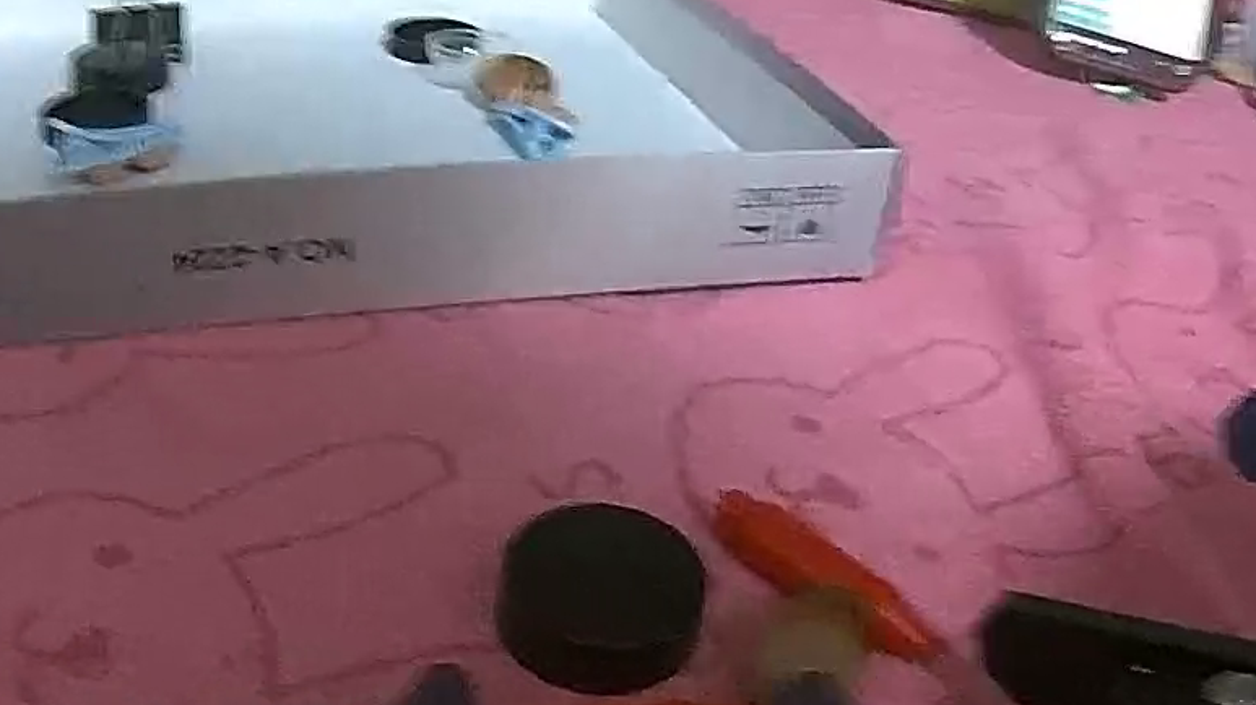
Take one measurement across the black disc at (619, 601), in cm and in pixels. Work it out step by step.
Physical size: about 3.1 cm
Edge pixels: (501, 587), (701, 612)
Size in pixels = sqrt((701 - 501)^2 + (612 - 587)^2) = 202 px
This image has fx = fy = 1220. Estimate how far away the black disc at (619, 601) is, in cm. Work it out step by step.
Depth = focal length * physical size / size in pixels = 1220 * 3.1 / 202 = 18.7 cm
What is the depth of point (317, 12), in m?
0.42
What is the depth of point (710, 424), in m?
0.24
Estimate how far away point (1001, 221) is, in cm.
34.8
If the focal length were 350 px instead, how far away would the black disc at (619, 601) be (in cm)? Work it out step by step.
Depth = focal length * physical size / size in pixels = 350 * 3.1 / 202 = 5.4 cm
